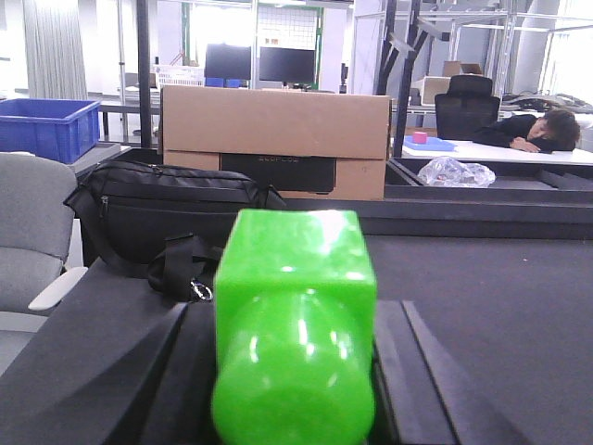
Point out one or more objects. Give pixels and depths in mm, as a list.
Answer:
- belt (170, 269): 640 mm
- glossy green block (296, 270): 86 mm
- grey chair (32, 233): 1128 mm
- cardboard box (273, 139): 913 mm
- blue bin (46, 125): 1373 mm

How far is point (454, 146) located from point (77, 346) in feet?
6.89

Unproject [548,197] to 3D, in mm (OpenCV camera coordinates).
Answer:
(698, -12, 1228)

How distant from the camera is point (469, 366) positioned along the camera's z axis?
554 millimetres

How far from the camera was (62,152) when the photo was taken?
1.40 meters

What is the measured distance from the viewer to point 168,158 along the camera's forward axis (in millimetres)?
916

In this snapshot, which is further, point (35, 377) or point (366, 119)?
point (366, 119)

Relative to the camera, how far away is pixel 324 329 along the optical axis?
0.08 meters

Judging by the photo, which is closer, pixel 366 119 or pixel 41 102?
pixel 366 119

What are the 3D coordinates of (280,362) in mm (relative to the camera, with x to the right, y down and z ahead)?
(-1, 26, 75)

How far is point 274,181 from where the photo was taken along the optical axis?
935 millimetres

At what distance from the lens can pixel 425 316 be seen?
26.00 inches

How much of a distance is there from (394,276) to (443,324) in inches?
5.82

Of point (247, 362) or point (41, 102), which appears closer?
point (247, 362)

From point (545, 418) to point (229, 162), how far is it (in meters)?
0.66

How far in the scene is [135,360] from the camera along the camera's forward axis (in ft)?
0.28

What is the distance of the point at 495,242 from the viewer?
960 mm
